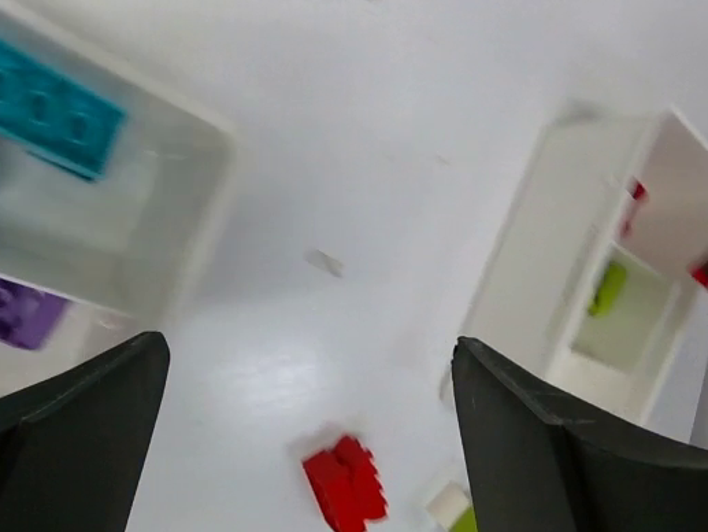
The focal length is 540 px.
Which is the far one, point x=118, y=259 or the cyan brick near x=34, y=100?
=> Point x=118, y=259
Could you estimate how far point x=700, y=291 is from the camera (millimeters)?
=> 439 mm
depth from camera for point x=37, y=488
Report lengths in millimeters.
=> 82 mm
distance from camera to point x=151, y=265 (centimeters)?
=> 25.1 cm
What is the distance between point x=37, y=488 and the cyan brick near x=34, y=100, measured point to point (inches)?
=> 7.2 in
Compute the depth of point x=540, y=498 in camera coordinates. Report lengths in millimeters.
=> 86 mm
